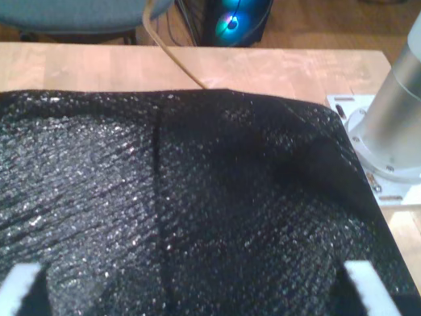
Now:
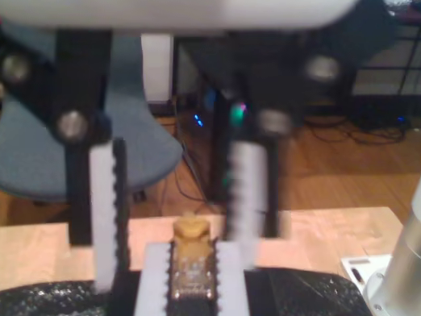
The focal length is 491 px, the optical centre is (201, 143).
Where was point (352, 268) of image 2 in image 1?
[336, 104]
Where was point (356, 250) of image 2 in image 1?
[342, 89]
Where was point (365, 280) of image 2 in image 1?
[347, 115]
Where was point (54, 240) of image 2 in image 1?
[42, 59]
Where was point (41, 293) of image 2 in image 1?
[31, 98]
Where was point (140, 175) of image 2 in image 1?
[131, 12]
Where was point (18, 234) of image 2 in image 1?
[6, 50]
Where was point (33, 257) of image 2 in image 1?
[22, 73]
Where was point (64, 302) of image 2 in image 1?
[54, 108]
